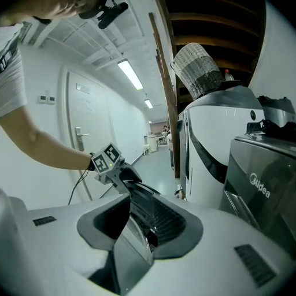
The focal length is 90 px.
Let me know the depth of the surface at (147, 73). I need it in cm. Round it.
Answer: approximately 192 cm
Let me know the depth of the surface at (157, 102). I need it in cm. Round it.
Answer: approximately 384 cm
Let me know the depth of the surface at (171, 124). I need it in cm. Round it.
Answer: approximately 139 cm
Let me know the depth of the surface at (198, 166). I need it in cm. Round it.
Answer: approximately 52 cm
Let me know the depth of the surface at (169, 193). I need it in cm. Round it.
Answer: approximately 118 cm
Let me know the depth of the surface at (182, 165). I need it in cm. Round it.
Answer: approximately 84 cm
